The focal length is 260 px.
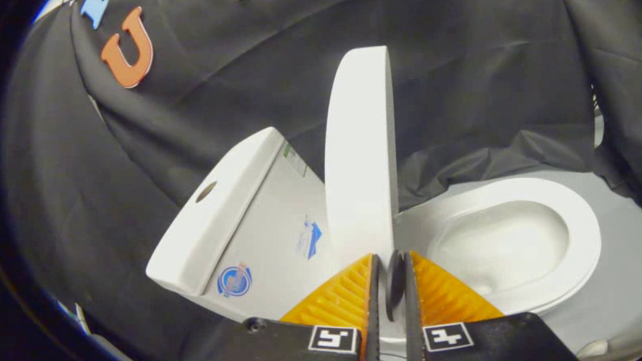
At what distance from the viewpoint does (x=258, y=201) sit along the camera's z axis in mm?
385

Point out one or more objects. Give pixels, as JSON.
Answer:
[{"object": "toilet lid", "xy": [360, 150]}]

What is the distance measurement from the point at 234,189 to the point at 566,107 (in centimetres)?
107.7

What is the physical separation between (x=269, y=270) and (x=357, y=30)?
736mm

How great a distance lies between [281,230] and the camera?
40.0cm

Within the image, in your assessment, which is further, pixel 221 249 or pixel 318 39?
pixel 318 39

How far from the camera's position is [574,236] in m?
0.254

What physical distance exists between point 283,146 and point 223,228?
0.803 feet

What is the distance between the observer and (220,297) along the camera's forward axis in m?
0.259

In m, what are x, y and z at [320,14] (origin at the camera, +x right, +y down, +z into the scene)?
(-0.038, -0.549, 0.615)

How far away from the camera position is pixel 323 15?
0.618 m

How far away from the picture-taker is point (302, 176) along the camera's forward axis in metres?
0.514

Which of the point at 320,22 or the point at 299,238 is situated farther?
the point at 320,22

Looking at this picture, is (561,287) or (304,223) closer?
(561,287)

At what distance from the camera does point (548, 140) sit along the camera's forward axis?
69.6 centimetres

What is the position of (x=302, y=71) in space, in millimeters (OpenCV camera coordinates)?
(-73, -383, 748)

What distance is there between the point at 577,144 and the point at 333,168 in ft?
3.560

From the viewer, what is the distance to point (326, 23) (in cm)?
63.7
